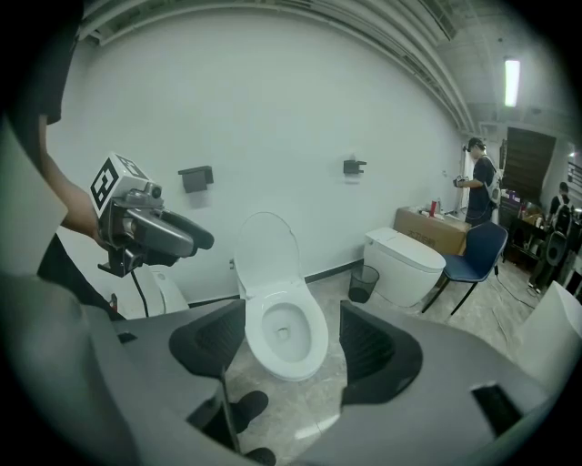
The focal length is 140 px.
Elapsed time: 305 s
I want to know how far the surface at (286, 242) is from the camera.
74.2 cm

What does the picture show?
A wide-angle view from a gripper facing an open white toilet against a pale wall, with another toilet, a blue chair and a person in dark clothes to the right.

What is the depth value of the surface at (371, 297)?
108.0 cm

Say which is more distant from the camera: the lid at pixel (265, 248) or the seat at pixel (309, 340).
the lid

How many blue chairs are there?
One

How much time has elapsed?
305 s

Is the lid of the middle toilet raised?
Yes, it is up

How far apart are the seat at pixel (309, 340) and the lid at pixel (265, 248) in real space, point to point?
48.0 cm

